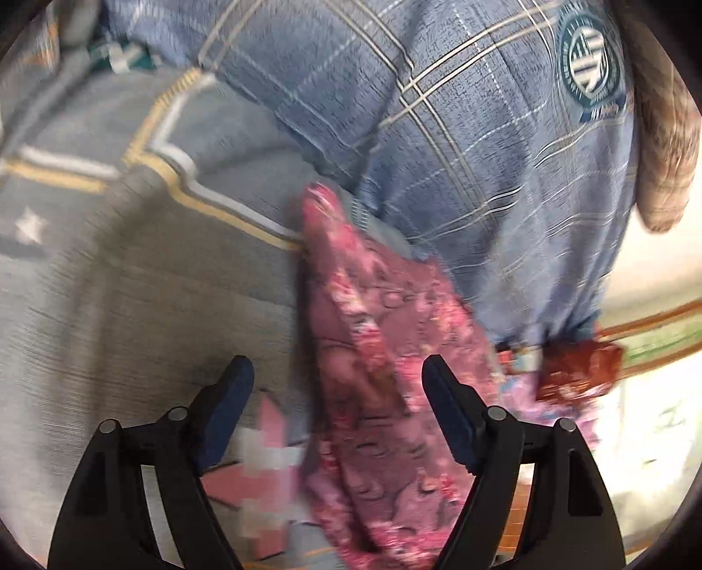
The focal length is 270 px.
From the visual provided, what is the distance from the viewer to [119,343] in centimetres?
7.9

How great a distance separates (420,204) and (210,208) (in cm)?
20.4

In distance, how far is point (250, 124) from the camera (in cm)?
15.1

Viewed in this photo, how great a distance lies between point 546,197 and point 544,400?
596 millimetres

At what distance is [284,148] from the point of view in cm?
17.8

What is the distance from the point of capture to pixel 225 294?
121 millimetres

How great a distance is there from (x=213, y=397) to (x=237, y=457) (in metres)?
0.049

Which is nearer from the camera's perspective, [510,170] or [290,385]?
[290,385]

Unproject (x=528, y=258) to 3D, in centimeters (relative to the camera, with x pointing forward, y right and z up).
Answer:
(34.0, 29.1, 4.3)

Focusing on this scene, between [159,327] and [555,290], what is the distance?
1.977ft

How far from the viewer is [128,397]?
7.6cm

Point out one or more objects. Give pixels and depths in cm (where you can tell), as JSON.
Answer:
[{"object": "grey bedspread", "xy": [132, 284], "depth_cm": 8.8}, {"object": "pink patterned cloth", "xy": [388, 431]}]

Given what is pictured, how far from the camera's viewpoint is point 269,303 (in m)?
0.139

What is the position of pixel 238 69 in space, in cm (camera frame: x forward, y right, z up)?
(13.6, -7.3, 15.6)

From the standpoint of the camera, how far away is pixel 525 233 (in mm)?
297

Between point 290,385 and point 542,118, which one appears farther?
point 542,118

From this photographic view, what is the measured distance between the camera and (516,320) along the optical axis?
1.603 feet

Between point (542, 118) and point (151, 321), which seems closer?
point (151, 321)
